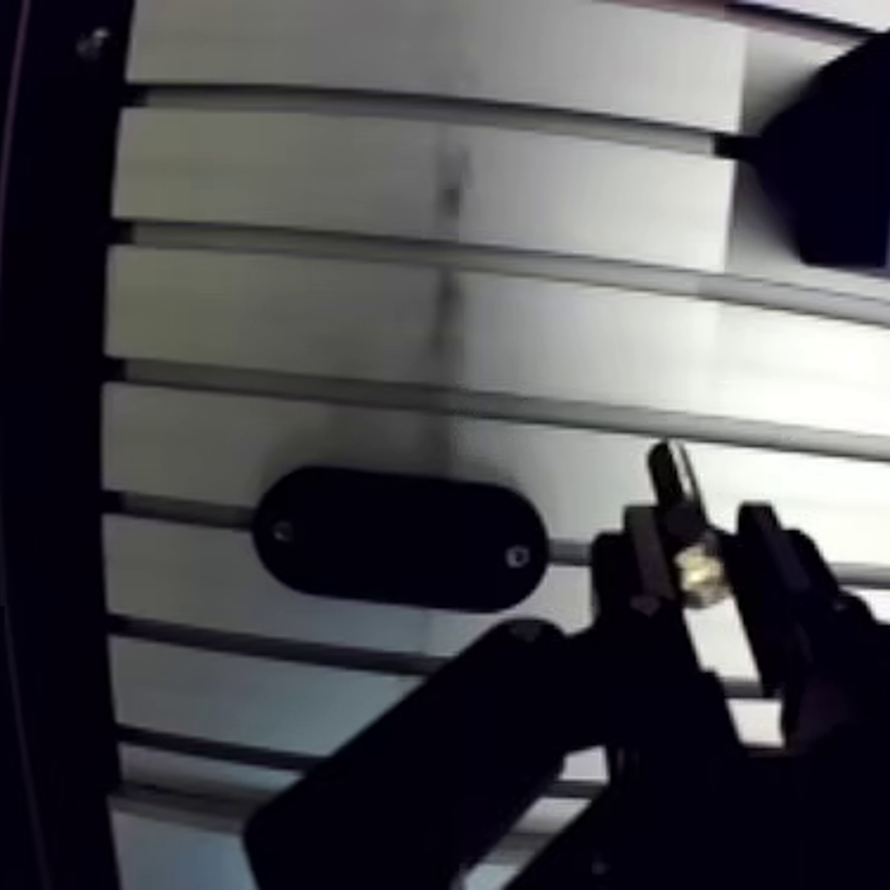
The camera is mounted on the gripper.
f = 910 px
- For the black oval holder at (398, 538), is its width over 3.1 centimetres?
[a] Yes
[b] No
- [a]
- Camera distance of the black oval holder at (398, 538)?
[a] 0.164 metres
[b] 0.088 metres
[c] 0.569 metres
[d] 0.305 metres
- [d]
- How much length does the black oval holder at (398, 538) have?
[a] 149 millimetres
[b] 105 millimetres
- [b]
